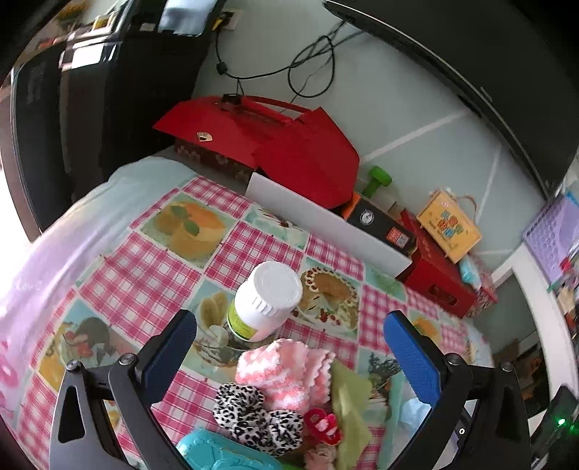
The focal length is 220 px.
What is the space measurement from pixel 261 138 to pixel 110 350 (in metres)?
0.488

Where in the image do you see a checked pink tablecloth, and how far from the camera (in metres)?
(138, 282), 0.225 metres

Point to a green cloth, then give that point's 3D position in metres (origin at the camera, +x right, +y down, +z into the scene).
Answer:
(351, 405), at (0.070, 0.174, 0.195)

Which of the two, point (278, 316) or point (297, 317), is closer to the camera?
point (278, 316)

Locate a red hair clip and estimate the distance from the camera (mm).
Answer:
(322, 427), 160 mm

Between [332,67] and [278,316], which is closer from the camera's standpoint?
[278,316]

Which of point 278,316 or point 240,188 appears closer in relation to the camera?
point 278,316

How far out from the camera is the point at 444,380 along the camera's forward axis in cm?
5.3

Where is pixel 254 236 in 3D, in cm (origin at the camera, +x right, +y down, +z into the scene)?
(-5.4, -1.9, 35.6)

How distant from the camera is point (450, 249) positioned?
0.557 m

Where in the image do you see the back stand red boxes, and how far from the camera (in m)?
(290, 145), 0.391 m

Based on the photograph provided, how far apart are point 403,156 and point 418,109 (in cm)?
16.9

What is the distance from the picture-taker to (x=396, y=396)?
255 millimetres

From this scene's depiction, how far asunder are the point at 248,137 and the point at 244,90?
0.904 feet

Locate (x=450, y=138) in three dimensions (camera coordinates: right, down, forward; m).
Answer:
(0.509, -0.349, 0.496)

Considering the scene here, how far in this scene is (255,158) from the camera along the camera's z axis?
0.426m

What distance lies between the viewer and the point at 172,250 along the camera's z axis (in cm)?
27.6

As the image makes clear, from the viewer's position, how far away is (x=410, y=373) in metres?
0.074

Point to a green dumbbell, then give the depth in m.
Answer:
(376, 179), 0.616 m

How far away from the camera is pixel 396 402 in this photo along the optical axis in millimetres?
245

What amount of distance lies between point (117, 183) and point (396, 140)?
72.5 centimetres

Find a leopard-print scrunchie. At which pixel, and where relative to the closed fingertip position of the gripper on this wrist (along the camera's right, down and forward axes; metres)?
(253, 416), offset (-0.033, 0.125, 0.036)

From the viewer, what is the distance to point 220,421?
0.504 ft
